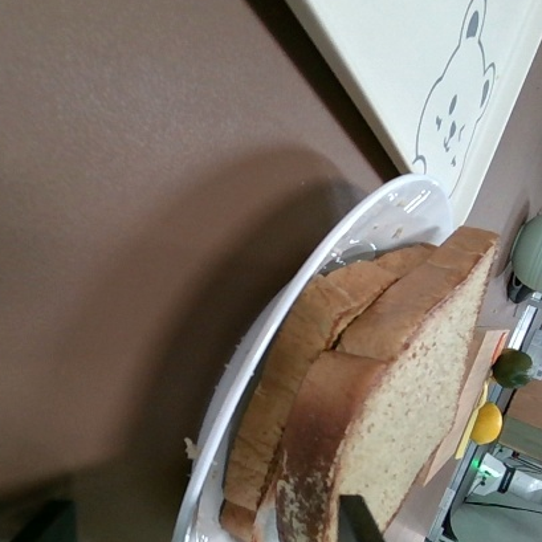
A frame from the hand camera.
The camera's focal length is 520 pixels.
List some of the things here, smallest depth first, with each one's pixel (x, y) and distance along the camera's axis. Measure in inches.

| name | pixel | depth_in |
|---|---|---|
| wooden cutting board | [487, 341] | 28.6 |
| green avocado | [513, 369] | 35.8 |
| yellow lemon | [488, 426] | 39.7 |

